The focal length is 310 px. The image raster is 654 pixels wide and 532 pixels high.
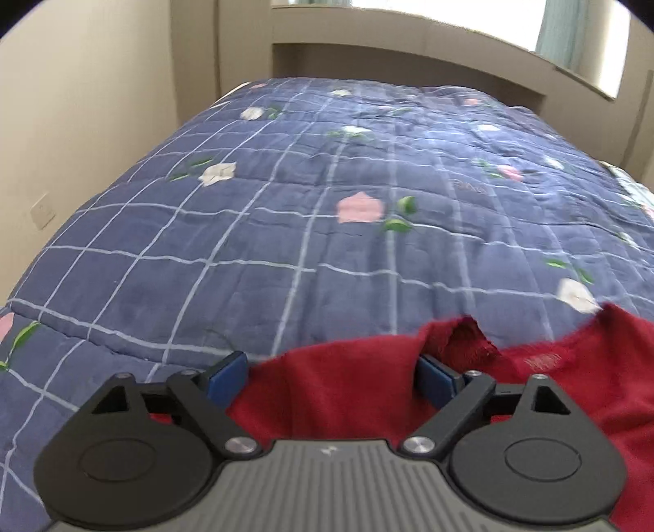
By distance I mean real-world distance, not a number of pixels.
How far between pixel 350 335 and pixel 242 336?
63 millimetres

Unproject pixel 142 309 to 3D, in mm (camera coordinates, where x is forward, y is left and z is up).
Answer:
(177, 128, -18)

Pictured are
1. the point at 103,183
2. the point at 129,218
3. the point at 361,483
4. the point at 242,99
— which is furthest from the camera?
the point at 103,183

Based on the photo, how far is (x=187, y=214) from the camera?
0.253m

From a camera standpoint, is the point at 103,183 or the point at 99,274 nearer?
the point at 99,274

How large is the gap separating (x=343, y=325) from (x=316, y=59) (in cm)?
166.6

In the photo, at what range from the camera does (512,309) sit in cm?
19.8

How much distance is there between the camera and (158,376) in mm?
148

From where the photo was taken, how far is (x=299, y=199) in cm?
27.6

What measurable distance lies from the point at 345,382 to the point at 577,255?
304mm

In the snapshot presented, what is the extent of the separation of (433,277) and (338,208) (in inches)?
4.24

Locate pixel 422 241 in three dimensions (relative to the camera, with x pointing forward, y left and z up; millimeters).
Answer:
(242, -76, 35)

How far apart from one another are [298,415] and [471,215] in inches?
10.18

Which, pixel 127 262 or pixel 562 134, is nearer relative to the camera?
pixel 127 262

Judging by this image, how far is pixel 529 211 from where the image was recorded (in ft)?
1.029

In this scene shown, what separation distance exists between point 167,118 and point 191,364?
63.67 inches

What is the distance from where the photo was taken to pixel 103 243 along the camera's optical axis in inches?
8.66

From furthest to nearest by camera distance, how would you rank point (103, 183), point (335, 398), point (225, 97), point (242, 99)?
point (103, 183), point (225, 97), point (242, 99), point (335, 398)

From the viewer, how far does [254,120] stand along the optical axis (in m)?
0.450

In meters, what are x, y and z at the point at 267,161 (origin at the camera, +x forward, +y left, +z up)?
(0.334, 0.074, 0.144)

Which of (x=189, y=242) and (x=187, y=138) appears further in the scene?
(x=187, y=138)

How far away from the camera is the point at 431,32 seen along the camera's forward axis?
944 mm

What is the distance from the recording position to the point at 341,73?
1.338 metres
